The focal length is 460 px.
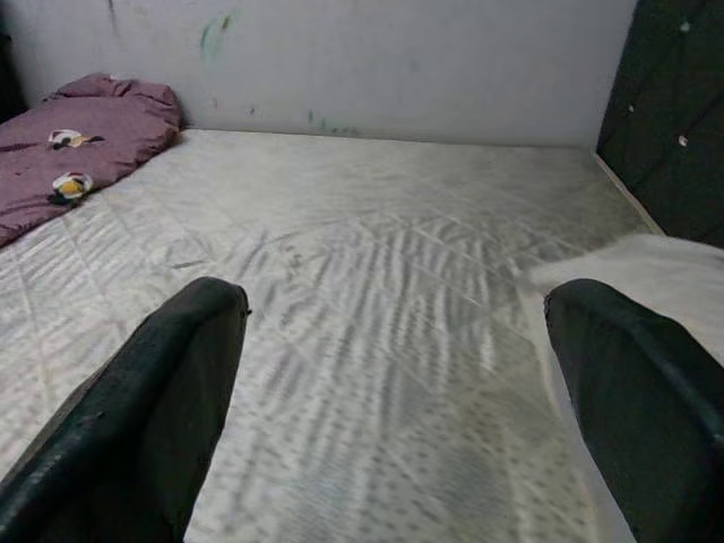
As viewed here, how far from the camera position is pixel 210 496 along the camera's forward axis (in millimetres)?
458

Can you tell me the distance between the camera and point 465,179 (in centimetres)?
110.9

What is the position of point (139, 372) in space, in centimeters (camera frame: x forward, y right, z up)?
(6.4, -3.1, -1.5)

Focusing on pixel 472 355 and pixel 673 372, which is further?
pixel 472 355

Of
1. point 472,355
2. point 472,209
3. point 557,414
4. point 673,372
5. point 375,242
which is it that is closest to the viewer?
point 673,372

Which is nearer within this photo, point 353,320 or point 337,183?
point 353,320

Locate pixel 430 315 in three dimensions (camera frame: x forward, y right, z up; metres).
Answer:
(0.697, 0.104, -0.072)

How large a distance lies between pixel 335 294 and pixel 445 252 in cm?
23.2

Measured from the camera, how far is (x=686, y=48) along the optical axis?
877 mm

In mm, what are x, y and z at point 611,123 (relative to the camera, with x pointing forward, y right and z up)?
(1175, 640, 369)

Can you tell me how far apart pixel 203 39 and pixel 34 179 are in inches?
24.27

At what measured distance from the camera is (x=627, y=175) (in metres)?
1.062

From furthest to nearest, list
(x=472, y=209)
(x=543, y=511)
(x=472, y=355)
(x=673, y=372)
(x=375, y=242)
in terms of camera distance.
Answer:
(x=472, y=209), (x=375, y=242), (x=472, y=355), (x=543, y=511), (x=673, y=372)

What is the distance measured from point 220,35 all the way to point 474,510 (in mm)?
1361

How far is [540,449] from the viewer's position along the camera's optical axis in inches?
20.21

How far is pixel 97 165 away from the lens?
111.1 centimetres

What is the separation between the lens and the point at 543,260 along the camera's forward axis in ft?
2.692

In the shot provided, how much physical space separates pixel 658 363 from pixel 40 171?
4.280ft

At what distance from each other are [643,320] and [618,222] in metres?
0.980

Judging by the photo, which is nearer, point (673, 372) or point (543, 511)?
point (673, 372)

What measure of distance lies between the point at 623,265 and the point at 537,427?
221mm

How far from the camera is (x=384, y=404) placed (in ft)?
1.827

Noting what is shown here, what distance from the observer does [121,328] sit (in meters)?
0.666
